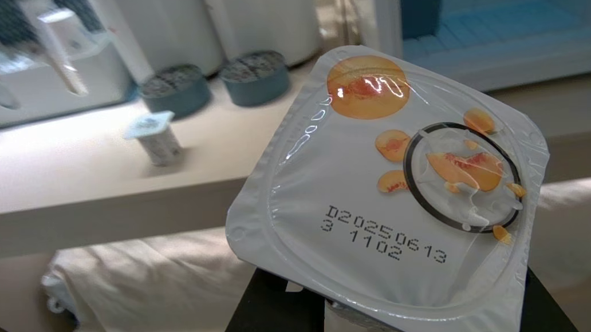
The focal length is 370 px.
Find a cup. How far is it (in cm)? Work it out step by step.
Position in the image: (154, 141)
Endpoints: (147, 114), (157, 165)
Size in the image = sqrt((157 - 147)**2 + (165 - 114)**2) = 52 px
Real size ~ 7.8 cm
Distance = focal length * real size / size in the image = 370 * 7.8 / 52 = 55.5 cm
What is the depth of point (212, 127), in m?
0.64
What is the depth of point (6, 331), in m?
0.81
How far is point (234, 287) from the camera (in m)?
0.87
